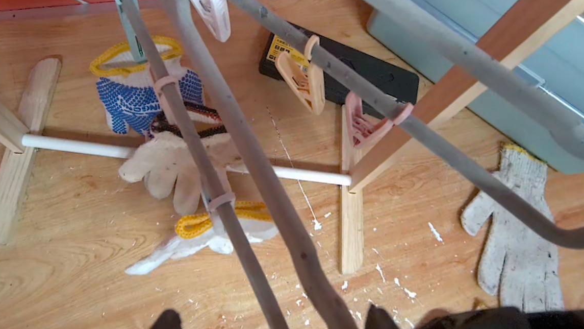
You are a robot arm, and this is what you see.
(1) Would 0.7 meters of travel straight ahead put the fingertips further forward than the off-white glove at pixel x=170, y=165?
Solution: yes
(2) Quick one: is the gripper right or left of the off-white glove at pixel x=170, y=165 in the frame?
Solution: right
